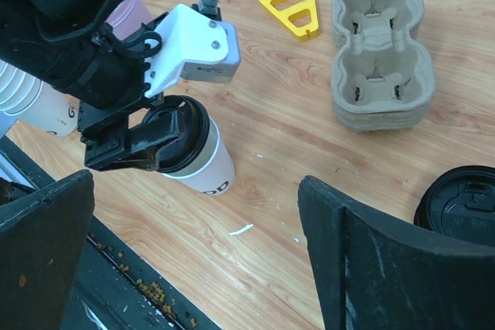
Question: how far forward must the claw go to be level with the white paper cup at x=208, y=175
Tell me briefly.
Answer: 5.6 inches.

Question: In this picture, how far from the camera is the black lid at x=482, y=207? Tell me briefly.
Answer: Roughly 12.1 inches from the viewpoint.

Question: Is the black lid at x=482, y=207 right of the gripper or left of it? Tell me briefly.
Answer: Right!

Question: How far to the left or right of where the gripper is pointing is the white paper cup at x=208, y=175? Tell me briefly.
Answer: Should be 0.2 inches to the right.

